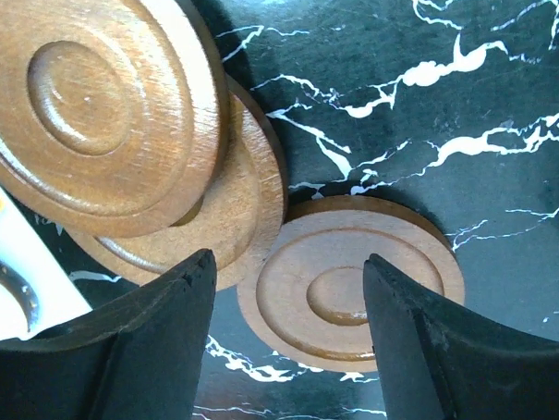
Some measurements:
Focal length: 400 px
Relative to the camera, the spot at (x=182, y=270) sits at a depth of 4.8 inches.
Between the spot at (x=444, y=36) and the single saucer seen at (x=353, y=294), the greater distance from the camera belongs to the single saucer seen at (x=353, y=294).
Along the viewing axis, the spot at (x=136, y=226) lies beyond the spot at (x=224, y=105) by 1.1 inches.
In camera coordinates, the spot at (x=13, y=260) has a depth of 8.6 inches.
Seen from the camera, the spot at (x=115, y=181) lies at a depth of 6.2 inches.
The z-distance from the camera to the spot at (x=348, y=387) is 9.9 inches.
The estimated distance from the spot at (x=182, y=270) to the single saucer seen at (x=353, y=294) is 4.1 inches.
